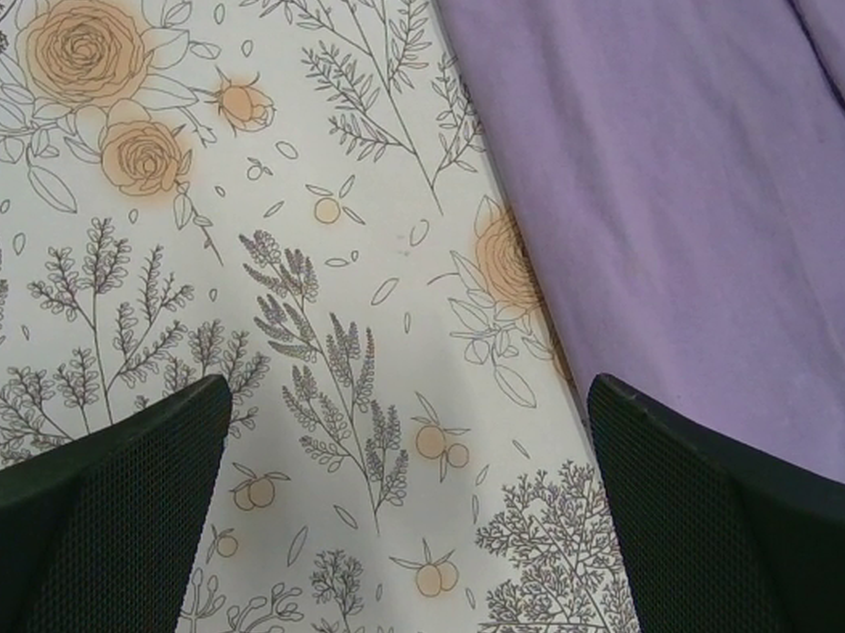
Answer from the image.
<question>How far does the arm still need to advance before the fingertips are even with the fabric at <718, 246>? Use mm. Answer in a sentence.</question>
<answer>The approach-axis offset between the TCP and the fabric at <718, 246> is 92 millimeters.</answer>
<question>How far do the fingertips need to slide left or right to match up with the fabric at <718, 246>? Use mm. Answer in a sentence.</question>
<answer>The lateral offset of the fabric at <718, 246> from the gripper fingertips is 118 millimeters right.</answer>
